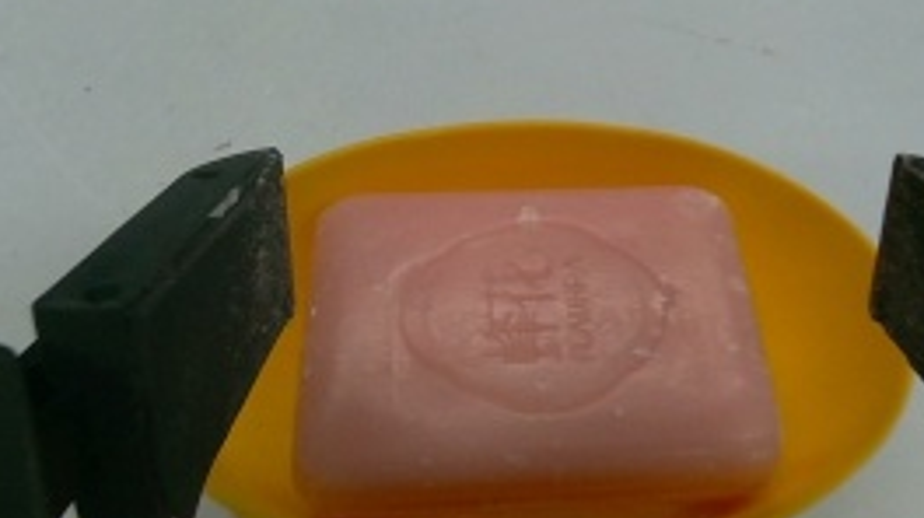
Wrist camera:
Question: Width of the soap greater than 10 centimetres?
Answer: no

Question: Please tell me how long the soap is.
Answer: 7.4 centimetres

Question: Work out how far the soap is from the camera's viewpoint.
Answer: 11.9 centimetres

Question: What's the camera depth reading for the shallow orange plastic dish?
Answer: 13.3 centimetres

